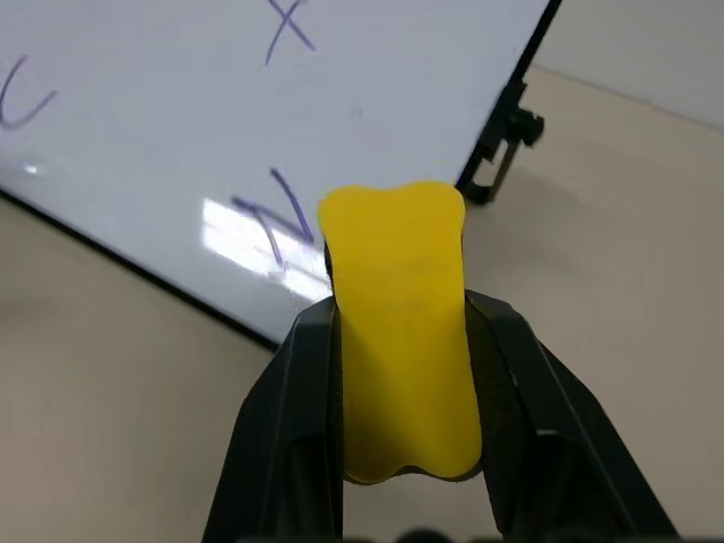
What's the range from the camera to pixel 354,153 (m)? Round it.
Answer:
Around 0.19 m.
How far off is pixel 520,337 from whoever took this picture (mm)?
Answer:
Maybe 75 mm.
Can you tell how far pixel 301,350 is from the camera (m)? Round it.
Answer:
The depth is 0.07 m.
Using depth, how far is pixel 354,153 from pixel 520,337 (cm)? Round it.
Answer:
Best guess: 13 cm.
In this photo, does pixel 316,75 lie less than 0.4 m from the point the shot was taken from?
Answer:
Yes.
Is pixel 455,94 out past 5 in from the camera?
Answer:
Yes.
